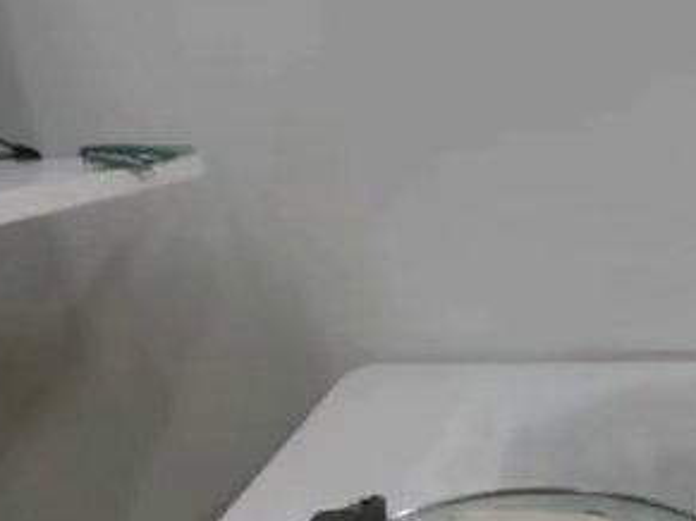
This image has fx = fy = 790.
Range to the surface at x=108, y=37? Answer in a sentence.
Along the camera's viewing axis, the surface at x=108, y=37 is 78.9 cm out.
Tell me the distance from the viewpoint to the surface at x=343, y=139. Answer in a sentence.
From the viewpoint of this photo, the surface at x=343, y=139 is 74.1 cm away.
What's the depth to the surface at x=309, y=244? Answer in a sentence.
Relative to the camera, the surface at x=309, y=244 sits at a depth of 77.6 cm.
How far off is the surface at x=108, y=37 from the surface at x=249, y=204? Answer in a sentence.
The distance separating the surface at x=249, y=204 and the surface at x=108, y=37 is roughly 19.3 cm.
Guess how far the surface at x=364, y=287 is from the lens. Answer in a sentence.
The distance from the camera to the surface at x=364, y=287 is 77.0 cm.
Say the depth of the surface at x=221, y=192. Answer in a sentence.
Judging by eye, the surface at x=221, y=192 is 79.1 cm from the camera.
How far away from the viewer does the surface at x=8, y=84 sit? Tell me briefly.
The surface at x=8, y=84 is at a depth of 83.2 cm.
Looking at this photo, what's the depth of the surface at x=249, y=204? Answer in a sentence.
The photo places the surface at x=249, y=204 at a depth of 78.5 cm.
